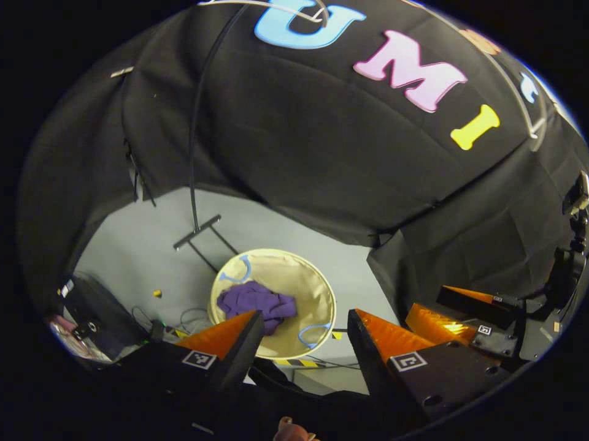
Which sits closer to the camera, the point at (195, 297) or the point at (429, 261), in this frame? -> the point at (195, 297)
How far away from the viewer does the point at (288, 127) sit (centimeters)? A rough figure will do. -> about 65 centimetres
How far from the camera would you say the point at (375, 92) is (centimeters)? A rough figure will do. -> about 47 centimetres
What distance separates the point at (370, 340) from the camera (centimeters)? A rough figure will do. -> about 9 centimetres
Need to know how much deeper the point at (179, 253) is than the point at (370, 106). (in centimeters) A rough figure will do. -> about 28 centimetres
